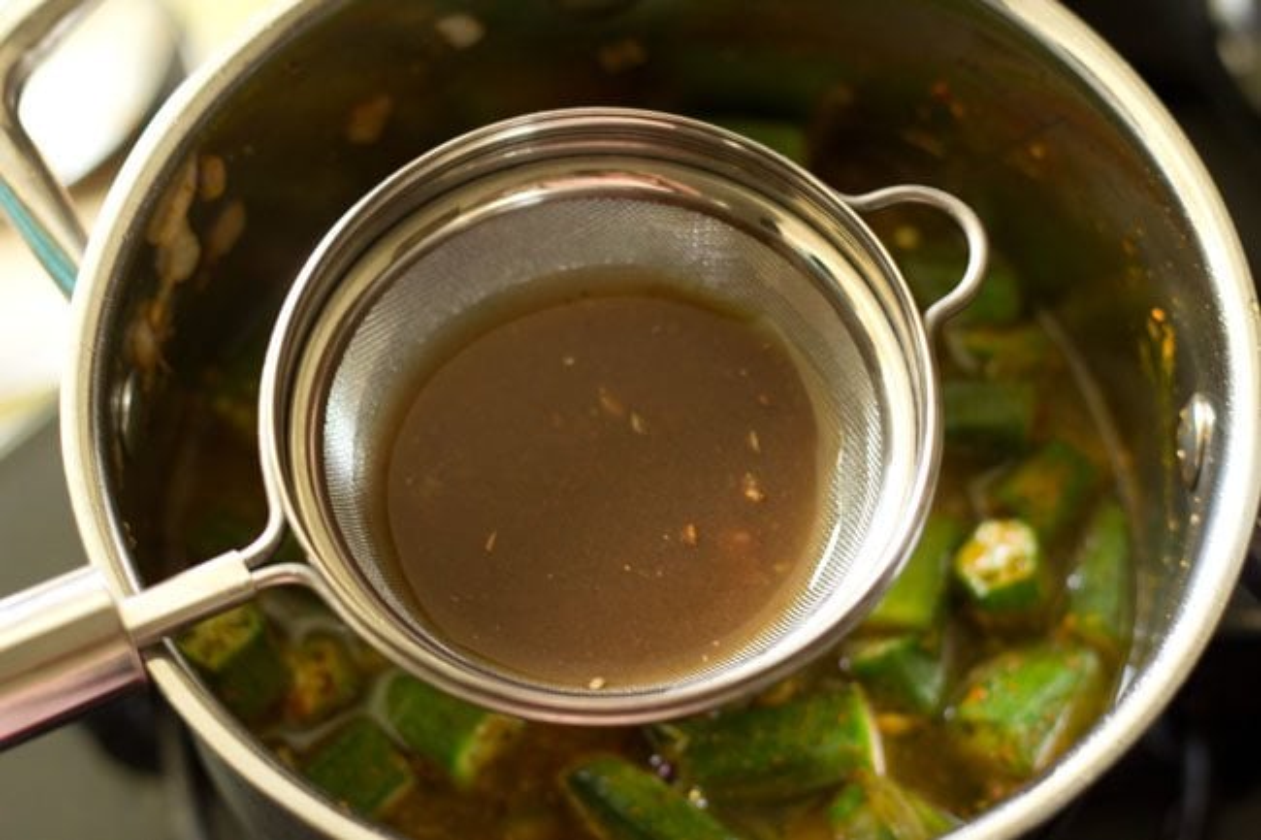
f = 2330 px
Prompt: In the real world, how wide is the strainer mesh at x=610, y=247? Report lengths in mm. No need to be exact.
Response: 83mm

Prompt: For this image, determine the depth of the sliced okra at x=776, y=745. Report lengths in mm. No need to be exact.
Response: 367mm

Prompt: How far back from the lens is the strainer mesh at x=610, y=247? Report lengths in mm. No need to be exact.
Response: 398mm

